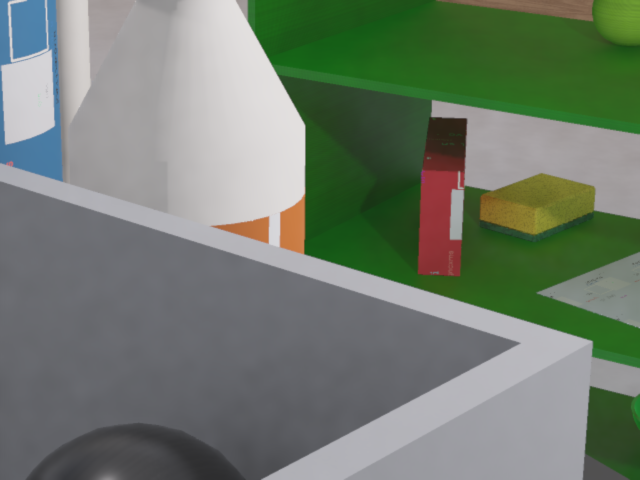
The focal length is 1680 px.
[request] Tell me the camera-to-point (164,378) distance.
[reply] 38.9 cm.
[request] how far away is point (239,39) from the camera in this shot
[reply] 43.7 cm.
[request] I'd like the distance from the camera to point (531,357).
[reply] 31.3 cm.
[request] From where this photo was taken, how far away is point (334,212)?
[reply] 153.1 cm.
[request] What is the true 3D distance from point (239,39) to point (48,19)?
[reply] 9.5 cm.
